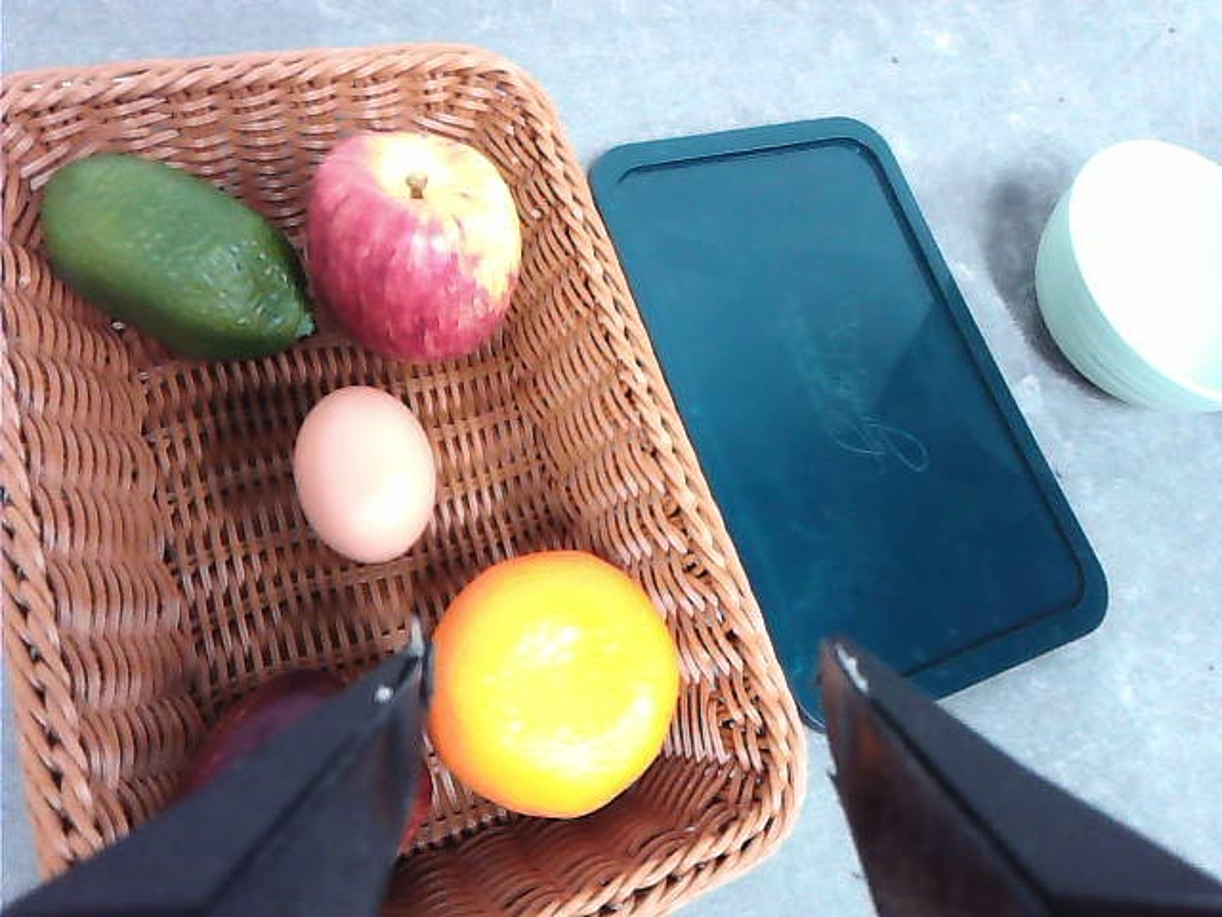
Width-wise, the apple near x=413, y=234 comes in at 68 millimeters.
The real-world width of the green avocado is close to 50 millimeters.
Edge to edge, the egg spans 43 millimeters.
